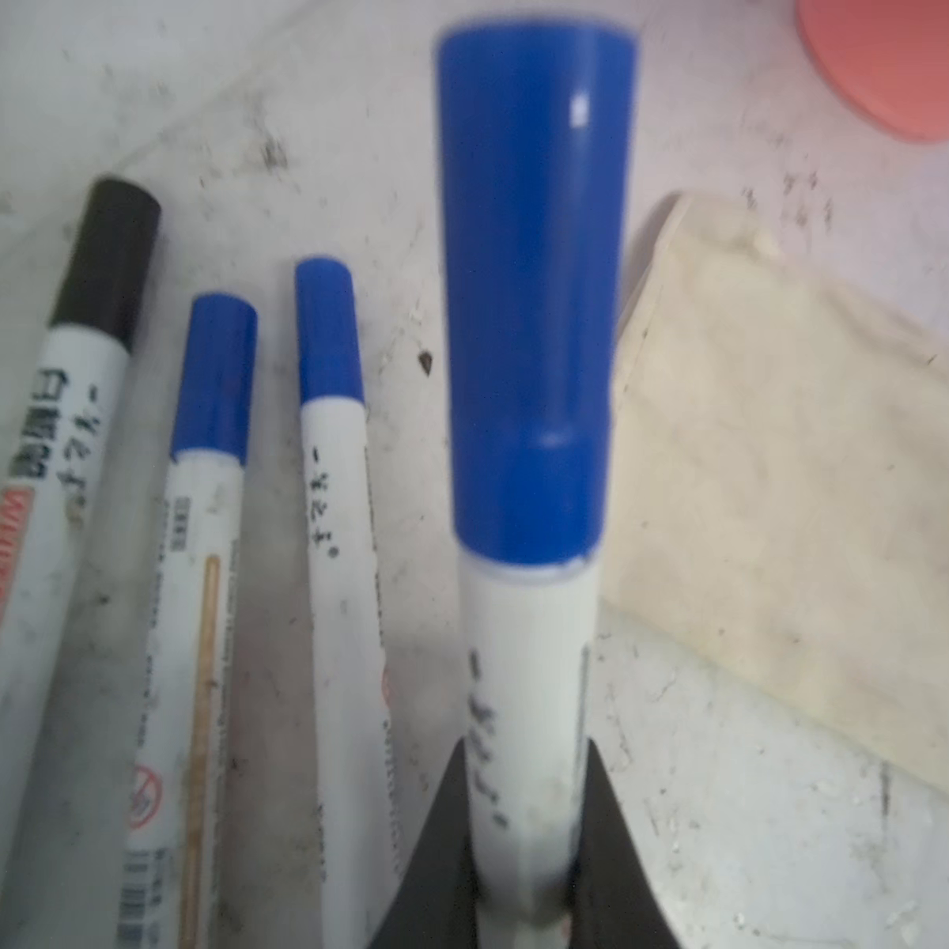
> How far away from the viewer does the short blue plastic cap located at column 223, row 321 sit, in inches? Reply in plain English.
The short blue plastic cap located at column 223, row 321 lies at roughly 4.5in from the camera.
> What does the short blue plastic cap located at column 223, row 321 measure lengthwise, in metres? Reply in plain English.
At its longest, the short blue plastic cap located at column 223, row 321 measures roughly 0.033m.
